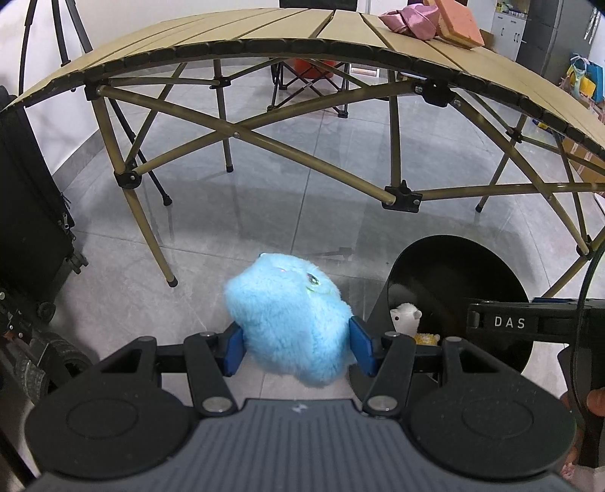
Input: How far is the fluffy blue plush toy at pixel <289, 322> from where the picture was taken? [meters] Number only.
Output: 0.123
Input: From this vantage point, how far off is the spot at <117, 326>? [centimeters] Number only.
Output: 52.1
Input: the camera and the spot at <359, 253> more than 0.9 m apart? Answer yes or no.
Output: no
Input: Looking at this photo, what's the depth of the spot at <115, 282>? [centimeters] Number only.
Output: 58.9
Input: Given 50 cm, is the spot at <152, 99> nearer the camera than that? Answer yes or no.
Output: yes
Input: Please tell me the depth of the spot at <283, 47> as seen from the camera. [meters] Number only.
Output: 0.163
